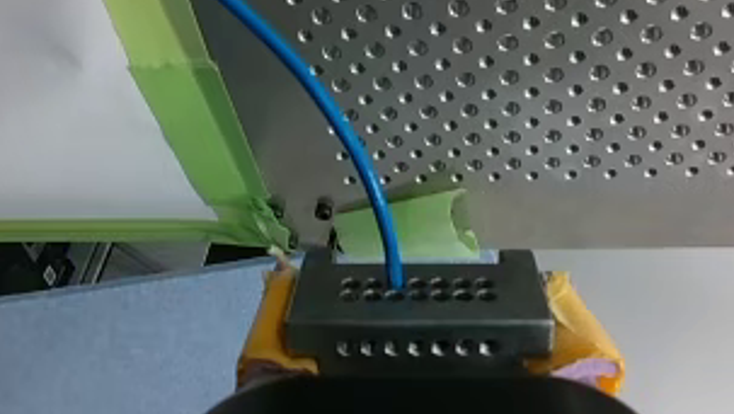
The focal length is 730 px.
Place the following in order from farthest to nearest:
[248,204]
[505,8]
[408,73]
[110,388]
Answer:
[110,388], [248,204], [408,73], [505,8]

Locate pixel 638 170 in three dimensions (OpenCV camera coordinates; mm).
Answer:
(141, -19, 371)

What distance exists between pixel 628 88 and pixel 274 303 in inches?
10.16

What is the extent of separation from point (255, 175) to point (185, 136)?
4.4cm

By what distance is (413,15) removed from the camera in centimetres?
31.5

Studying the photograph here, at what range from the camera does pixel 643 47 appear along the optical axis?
12.22 inches

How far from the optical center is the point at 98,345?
1.646 ft

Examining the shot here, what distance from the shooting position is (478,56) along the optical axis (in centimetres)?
32.6

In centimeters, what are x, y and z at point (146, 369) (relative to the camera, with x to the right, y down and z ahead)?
(-15.3, 11.3, 52.0)

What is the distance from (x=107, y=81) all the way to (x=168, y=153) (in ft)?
0.180

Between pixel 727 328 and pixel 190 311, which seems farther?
pixel 727 328

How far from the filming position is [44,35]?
1.153ft

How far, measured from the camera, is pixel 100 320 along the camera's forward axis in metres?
0.488

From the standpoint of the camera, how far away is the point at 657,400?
0.806 meters

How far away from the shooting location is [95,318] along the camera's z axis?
48.7cm

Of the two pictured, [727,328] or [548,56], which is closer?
[548,56]

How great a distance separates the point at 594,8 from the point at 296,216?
0.701 ft
